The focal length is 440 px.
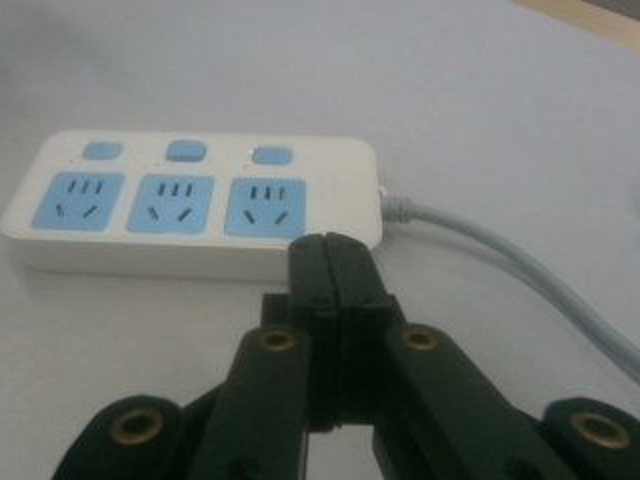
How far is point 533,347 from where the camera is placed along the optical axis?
19.4 cm

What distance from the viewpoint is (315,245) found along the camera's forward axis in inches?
4.80

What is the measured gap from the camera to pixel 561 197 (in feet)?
0.812

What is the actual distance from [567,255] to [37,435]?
0.815ft

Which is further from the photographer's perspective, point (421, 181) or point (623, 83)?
point (623, 83)

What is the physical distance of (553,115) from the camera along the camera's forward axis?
0.289 metres

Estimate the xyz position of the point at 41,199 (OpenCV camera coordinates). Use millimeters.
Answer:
(-126, -19, 186)

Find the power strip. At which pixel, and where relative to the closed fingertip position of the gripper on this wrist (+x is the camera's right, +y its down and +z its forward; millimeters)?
(193, 201), offset (-56, -24, 77)

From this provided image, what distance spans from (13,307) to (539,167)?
0.285m

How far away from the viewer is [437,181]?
0.249 metres

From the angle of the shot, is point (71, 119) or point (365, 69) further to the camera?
point (365, 69)

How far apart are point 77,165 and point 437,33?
27.9 centimetres

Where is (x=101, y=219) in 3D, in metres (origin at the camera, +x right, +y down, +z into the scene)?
(-0.095, -0.009, 0.181)

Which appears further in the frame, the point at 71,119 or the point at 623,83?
the point at 623,83

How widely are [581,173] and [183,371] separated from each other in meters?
0.240

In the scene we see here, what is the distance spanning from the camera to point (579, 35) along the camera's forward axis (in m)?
0.349

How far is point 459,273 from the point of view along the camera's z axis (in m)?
0.214

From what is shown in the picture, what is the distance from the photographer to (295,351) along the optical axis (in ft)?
0.227
